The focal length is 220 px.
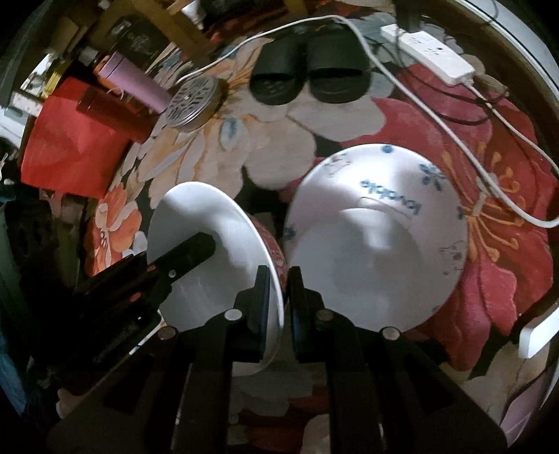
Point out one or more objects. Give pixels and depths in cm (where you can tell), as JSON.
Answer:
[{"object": "red bottle", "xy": [112, 112], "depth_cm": 33.7}, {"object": "power strip", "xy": [430, 52]}]

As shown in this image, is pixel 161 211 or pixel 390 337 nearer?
pixel 390 337

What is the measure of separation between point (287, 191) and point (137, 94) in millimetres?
442

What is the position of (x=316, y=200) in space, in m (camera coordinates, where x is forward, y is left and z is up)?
(0.218, -0.042, 0.022)

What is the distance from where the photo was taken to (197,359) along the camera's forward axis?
0.179ft

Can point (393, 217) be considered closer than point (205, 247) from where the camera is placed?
No

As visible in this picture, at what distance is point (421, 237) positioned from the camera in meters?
0.187

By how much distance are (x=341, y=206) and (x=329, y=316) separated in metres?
0.161

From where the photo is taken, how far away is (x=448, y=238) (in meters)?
0.165

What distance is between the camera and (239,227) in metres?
0.140

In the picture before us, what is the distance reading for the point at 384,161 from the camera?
195 millimetres

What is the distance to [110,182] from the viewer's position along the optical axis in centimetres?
49.2

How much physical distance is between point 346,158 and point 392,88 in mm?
186

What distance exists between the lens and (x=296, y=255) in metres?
0.211

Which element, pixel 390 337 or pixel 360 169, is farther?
pixel 360 169

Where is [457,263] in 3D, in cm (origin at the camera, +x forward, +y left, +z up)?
(14.8, -17.2, -3.9)

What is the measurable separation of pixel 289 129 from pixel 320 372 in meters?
0.338

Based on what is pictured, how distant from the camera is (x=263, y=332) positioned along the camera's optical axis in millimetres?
73
